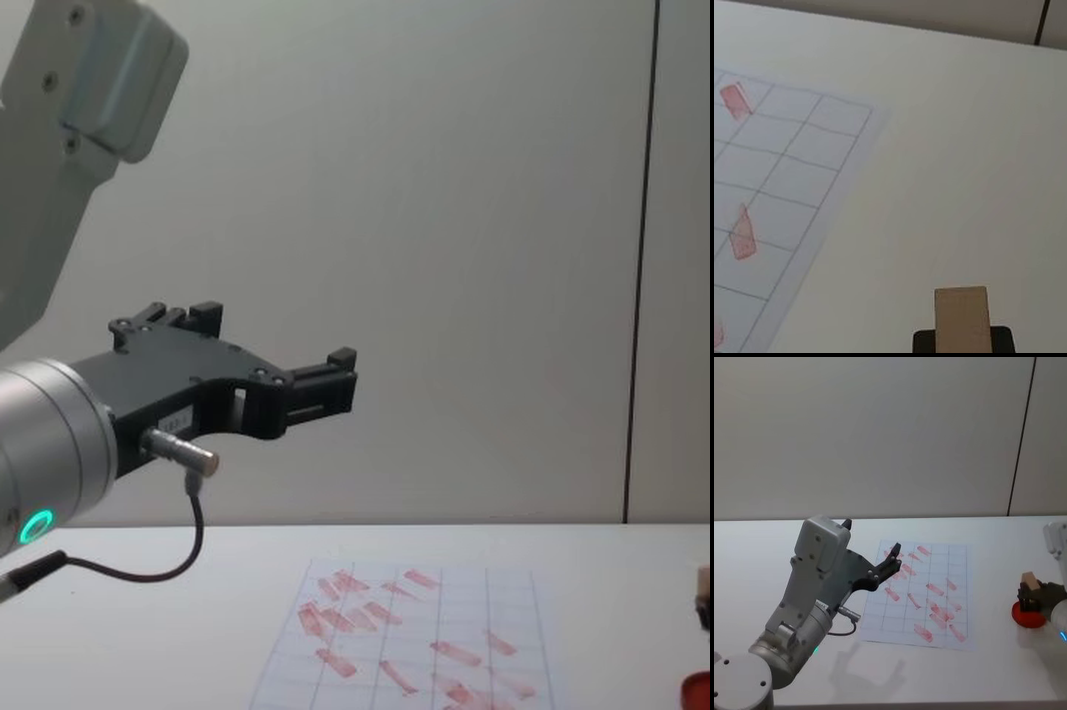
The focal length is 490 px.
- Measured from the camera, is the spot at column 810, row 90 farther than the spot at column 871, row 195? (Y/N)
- Y.
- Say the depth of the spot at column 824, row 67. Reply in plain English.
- The spot at column 824, row 67 lies at roughly 38 cm from the camera.
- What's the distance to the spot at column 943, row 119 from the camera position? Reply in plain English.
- The distance between the lens and the spot at column 943, row 119 is 35 cm.
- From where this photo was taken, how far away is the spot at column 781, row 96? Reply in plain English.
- Along the camera's viewing axis, the spot at column 781, row 96 is 36 cm out.
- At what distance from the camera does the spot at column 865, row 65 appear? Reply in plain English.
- The spot at column 865, row 65 sits 39 cm from the camera.
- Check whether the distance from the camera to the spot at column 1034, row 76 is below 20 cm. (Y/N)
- N.
